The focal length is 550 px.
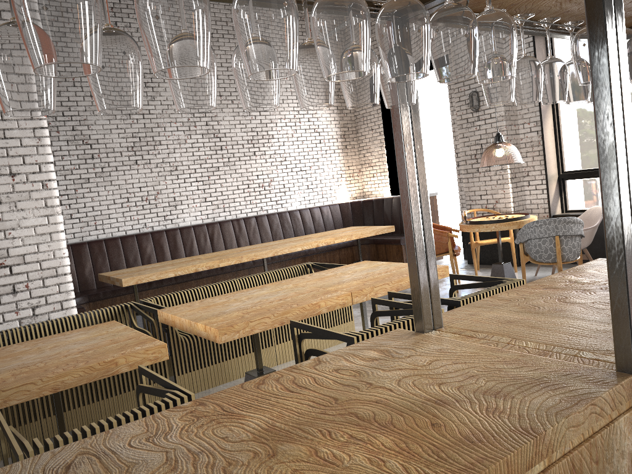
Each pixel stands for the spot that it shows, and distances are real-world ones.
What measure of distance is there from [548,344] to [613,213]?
413mm

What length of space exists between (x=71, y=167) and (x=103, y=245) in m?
1.24

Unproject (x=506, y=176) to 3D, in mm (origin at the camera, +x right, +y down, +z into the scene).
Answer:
(2732, -712, 7852)

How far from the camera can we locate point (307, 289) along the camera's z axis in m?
4.02

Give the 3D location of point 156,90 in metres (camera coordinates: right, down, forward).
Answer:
(-2.47, -2.10, 8.48)

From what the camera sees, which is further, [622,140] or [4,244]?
[4,244]

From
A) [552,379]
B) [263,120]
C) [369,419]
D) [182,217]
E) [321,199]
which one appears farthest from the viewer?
[321,199]

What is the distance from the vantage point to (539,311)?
1.66m

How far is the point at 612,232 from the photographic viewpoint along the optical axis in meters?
1.12

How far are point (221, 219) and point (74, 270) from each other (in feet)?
8.38

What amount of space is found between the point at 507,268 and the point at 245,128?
16.2 feet

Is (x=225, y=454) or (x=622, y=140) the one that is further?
(x=622, y=140)

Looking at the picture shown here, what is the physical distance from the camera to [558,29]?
195 cm

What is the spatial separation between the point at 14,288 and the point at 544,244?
4.76 metres

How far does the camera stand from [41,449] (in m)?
1.90

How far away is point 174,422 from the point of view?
3.83 feet

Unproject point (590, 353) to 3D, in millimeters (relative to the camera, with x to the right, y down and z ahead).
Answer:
(636, 296, 1266)

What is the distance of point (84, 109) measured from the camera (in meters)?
7.86

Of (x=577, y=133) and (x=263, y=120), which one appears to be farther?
(x=263, y=120)

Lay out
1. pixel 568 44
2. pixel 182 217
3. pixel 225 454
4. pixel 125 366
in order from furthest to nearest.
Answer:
pixel 182 217, pixel 568 44, pixel 125 366, pixel 225 454

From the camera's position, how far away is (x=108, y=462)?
1.02m

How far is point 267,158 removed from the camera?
9640 mm

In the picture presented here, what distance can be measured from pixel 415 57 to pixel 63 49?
1.91 feet
